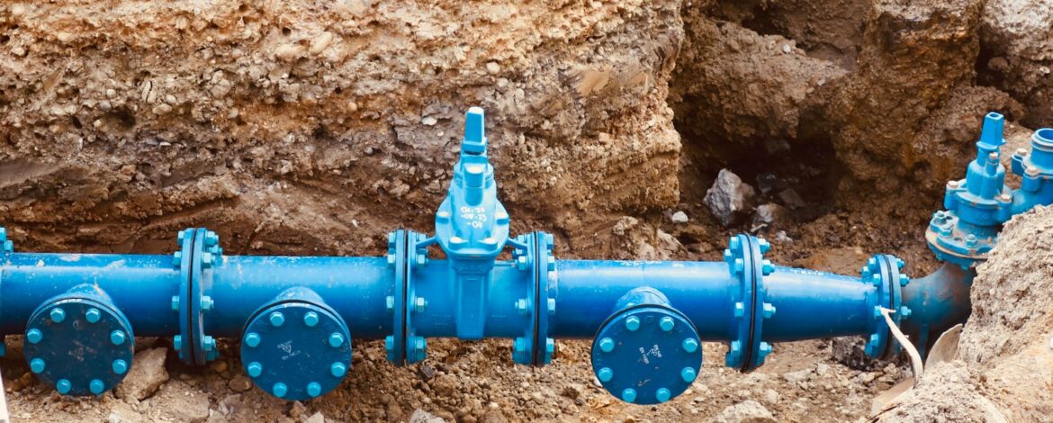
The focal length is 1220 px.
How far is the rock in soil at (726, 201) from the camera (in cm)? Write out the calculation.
Edges: (712, 184), (751, 214)
Physical span ~ 21.8 cm
Span in the image = sqrt((751 - 712)**2 + (214 - 184)**2) = 49 px
Depth = focal length * physical span / span in the image = 1220 * 21.8 / 49 = 542.8 cm
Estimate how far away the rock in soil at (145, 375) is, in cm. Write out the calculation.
Edges: (164, 347), (129, 403)
Physical span ~ 20.1 cm
Span in the image = sqrt((164 - 129)**2 + (403 - 347)**2) = 66 px
Depth = focal length * physical span / span in the image = 1220 * 20.1 / 66 = 371.5 cm
